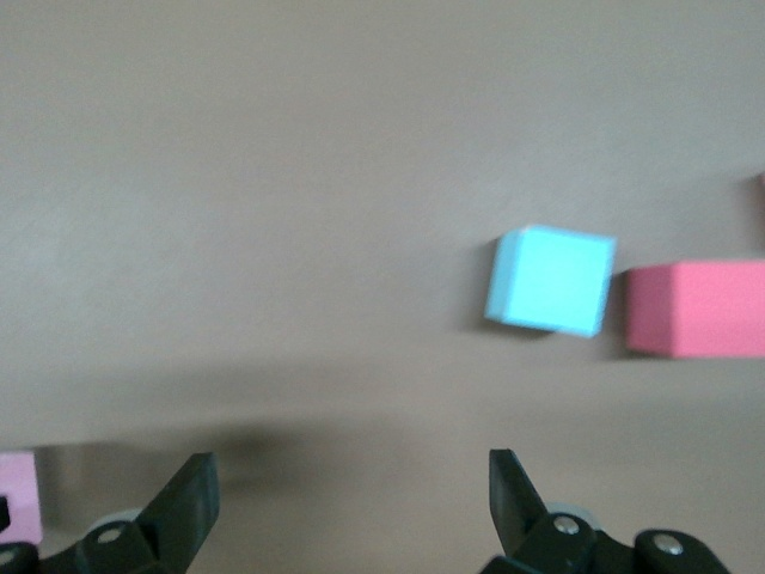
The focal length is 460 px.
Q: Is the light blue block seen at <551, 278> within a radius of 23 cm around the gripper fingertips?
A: yes
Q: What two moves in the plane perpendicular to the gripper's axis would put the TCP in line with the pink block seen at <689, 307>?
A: right 7.9 in / up 1.3 in
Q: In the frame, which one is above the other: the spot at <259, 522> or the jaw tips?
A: the jaw tips
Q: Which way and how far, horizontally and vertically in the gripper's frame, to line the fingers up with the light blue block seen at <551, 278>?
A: right 4.6 in / up 2.0 in
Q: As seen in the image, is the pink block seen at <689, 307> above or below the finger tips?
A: above
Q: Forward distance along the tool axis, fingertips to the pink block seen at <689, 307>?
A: around 4.9 in
